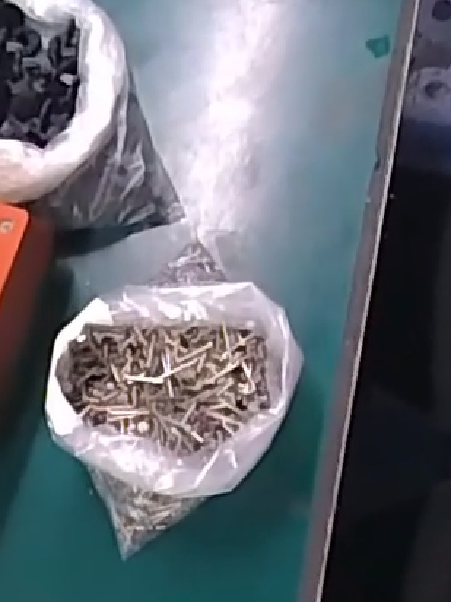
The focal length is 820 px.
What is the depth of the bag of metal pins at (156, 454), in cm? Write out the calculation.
Opposite edges: (62, 449), (279, 306)
Real size ≈ 12.9 cm
Size in pixels = √((279 - 62)² + (449 - 306)²) = 260 px
Distance from the camera = focal length · real size / size in pixels = 820 · 12.9 / 260 = 40.7 cm
